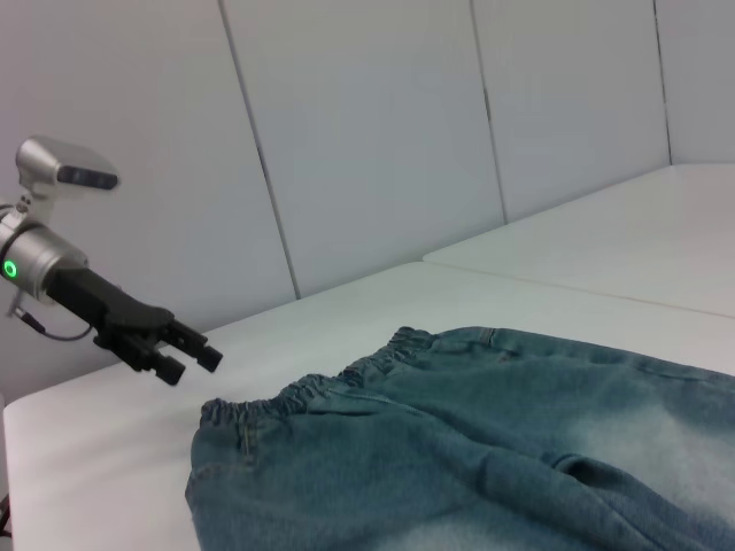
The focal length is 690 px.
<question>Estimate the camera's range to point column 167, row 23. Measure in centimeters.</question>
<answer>The camera is 92.7 cm from point column 167, row 23.</answer>
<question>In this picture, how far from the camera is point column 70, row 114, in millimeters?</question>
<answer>Around 898 mm.</answer>
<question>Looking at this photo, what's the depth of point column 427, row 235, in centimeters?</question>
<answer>I'd estimate 117.6 cm.</answer>
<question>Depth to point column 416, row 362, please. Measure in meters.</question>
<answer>Looks like 0.684 m.</answer>
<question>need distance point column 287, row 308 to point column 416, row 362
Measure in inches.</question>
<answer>15.9 in</answer>
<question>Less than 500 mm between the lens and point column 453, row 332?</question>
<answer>nope</answer>
